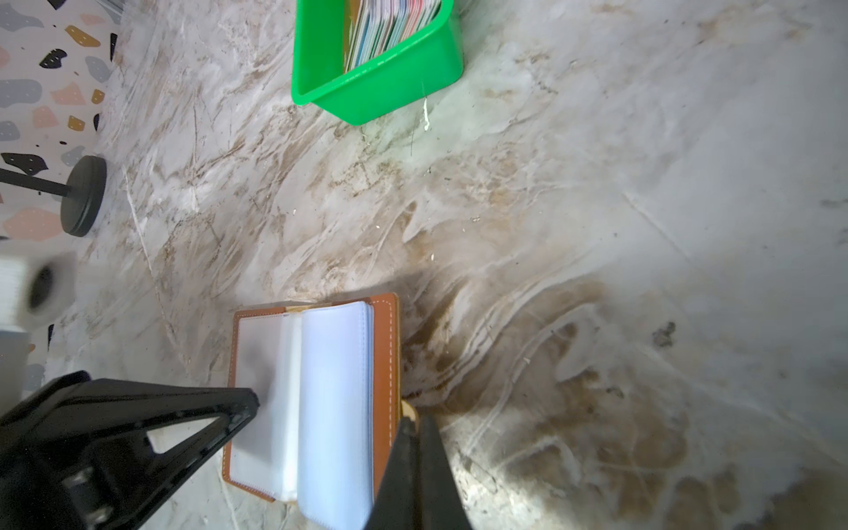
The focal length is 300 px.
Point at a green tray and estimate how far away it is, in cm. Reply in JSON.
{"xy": [419, 67], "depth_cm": 14.5}
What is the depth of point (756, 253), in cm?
9.5
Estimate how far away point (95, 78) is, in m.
0.537
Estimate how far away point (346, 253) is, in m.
0.181
